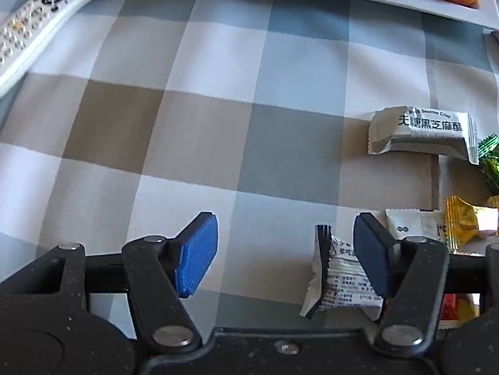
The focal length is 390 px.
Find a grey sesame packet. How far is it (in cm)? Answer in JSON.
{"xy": [422, 132], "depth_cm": 23.9}
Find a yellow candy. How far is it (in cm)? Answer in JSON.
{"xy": [474, 221], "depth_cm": 22.0}
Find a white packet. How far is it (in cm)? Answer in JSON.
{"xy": [338, 276], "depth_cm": 19.3}
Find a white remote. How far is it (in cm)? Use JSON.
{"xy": [31, 35], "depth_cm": 24.5}
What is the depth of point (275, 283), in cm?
21.5
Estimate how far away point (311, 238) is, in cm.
22.9
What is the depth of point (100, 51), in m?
0.271
